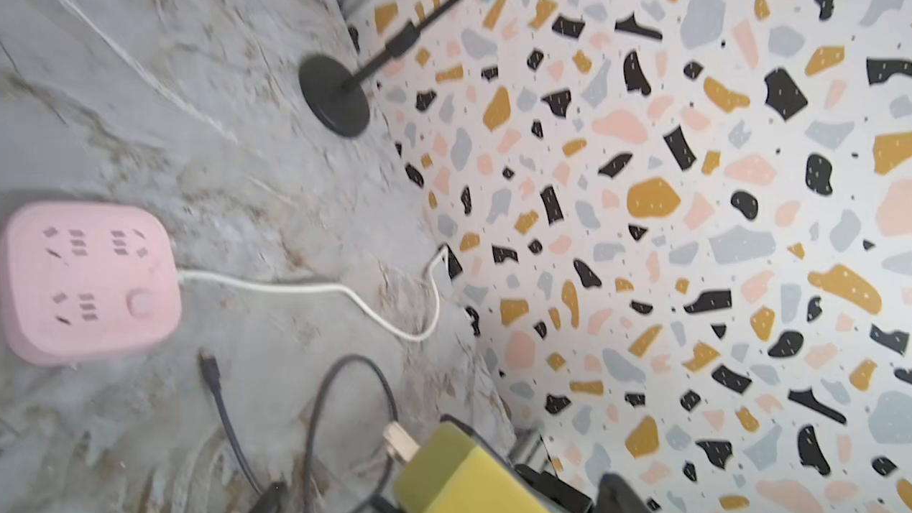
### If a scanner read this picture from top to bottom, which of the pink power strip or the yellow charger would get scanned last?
the yellow charger

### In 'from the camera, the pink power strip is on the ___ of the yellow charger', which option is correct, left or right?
left

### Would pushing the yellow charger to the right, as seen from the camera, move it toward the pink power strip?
no

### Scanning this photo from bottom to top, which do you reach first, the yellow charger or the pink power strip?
the yellow charger

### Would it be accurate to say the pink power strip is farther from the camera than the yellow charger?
yes

